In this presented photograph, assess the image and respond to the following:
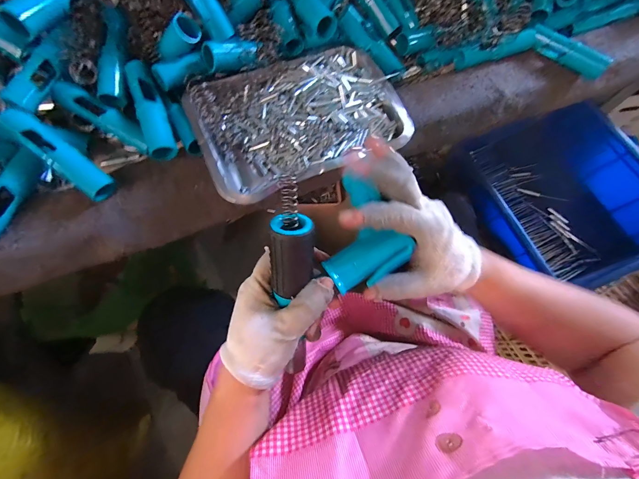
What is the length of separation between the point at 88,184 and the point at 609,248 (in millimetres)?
978

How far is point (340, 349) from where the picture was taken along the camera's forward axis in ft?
1.48

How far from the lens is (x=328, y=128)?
0.36 metres

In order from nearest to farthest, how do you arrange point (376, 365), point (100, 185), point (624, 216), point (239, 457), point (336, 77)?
1. point (239, 457)
2. point (376, 365)
3. point (100, 185)
4. point (336, 77)
5. point (624, 216)

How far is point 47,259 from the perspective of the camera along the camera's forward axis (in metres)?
0.34

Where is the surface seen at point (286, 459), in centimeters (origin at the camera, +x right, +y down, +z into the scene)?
(-2.5, 16.7, 21.8)

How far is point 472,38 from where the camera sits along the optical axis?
0.42 m

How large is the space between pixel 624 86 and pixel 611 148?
0.12 metres

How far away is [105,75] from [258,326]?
13.93 inches

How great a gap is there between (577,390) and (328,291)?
21.6 cm

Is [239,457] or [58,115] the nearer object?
[239,457]

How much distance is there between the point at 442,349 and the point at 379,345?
0.17 meters

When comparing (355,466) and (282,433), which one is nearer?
(355,466)

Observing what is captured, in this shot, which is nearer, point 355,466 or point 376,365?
point 355,466

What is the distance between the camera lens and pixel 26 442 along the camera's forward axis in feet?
1.61

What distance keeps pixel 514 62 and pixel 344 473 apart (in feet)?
1.90

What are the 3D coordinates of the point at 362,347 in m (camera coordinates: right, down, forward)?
(0.065, 0.163, 0.434)

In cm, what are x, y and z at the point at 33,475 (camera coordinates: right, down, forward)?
(-49.0, 40.6, 49.2)

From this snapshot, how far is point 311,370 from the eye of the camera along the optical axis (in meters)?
0.45

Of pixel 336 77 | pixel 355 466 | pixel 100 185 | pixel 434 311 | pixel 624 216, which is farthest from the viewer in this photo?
pixel 624 216

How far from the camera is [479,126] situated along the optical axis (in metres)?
0.44

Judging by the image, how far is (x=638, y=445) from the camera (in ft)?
0.55

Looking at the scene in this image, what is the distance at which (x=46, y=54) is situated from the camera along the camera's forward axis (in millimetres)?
322
